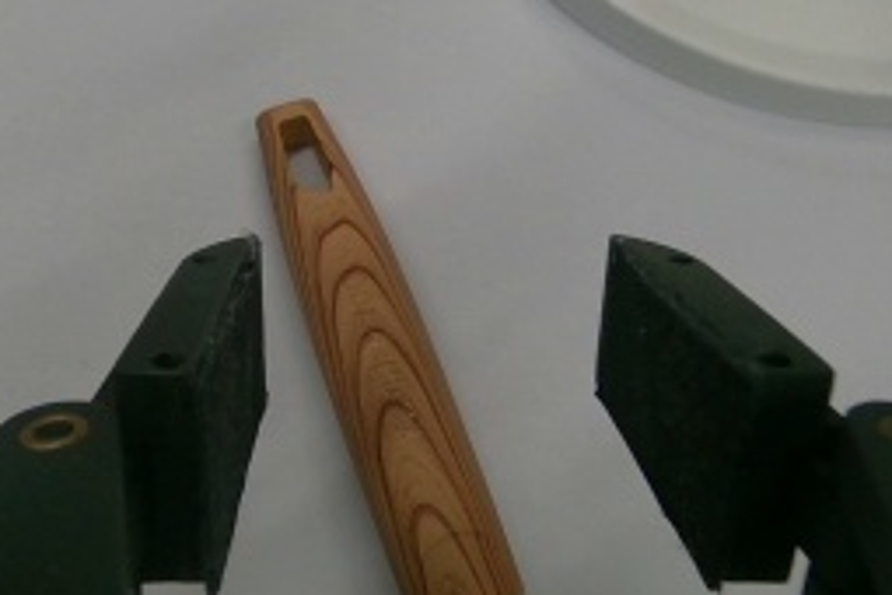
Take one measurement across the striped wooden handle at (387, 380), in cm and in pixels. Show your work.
Real span ≈ 2.2 cm
Edges: (333, 401), (438, 362)
Span in pixels = √((438 − 333)² + (401 − 362)²) = 112 px
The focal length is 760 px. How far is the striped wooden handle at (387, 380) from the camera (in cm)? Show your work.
Distance from the camera = focal length × real span ÷ span in pixels = 760 × 2.2 ÷ 112 = 14.9 cm
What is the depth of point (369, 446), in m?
0.143
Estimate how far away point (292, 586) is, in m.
0.149
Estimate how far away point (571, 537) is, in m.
0.152
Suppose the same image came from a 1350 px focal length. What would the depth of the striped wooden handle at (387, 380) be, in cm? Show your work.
Distance from the camera = focal length × real span ÷ span in pixels = 1350 × 2.2 ÷ 112 = 26.5 cm
